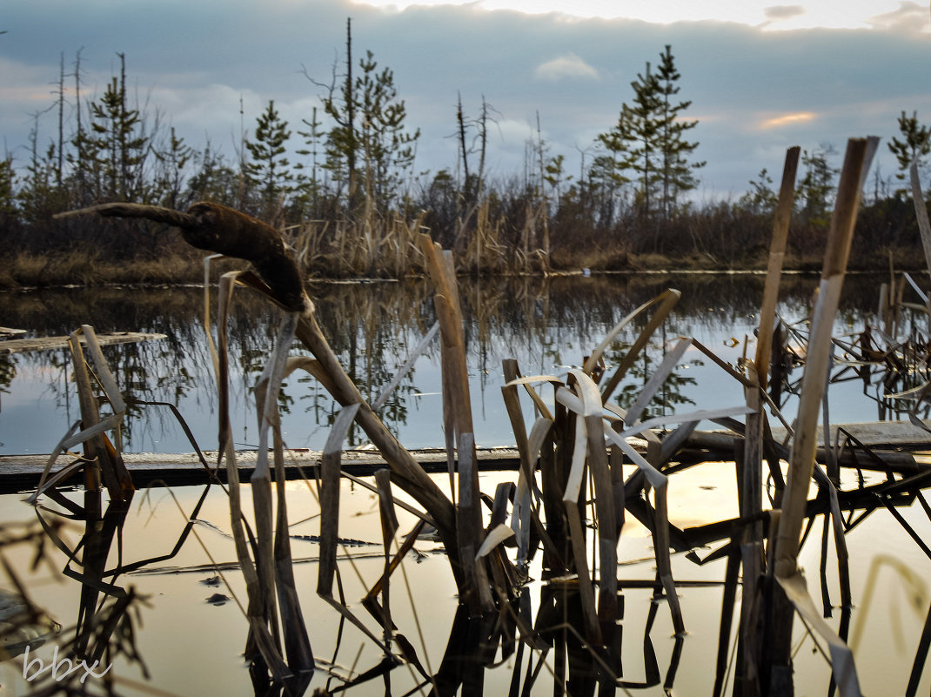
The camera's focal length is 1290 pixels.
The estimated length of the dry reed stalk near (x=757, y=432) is 370 millimeters.
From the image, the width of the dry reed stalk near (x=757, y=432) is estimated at 13 millimeters.
